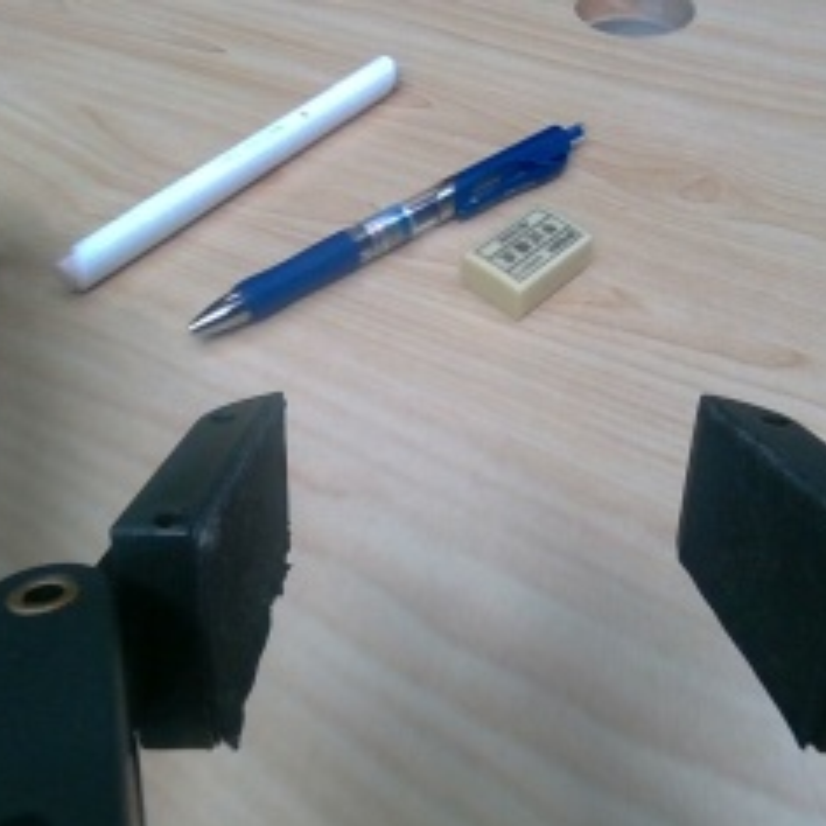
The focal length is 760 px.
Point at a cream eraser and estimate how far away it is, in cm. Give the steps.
Pixel: (533, 257)
Endpoints: (504, 228), (554, 292)
Size in the image = √((554 - 504)² + (292 - 228)²) = 81 px
Real size ≈ 2.4 cm
Distance from the camera = focal length · real size / size in the image = 760 · 2.4 / 81 = 22.5 cm
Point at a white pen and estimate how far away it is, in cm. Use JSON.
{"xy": [169, 211], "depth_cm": 24.2}
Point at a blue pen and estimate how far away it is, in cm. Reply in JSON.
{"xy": [530, 166], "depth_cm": 24.9}
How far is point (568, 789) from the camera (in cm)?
14.7
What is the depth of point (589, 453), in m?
0.191
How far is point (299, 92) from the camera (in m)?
0.295
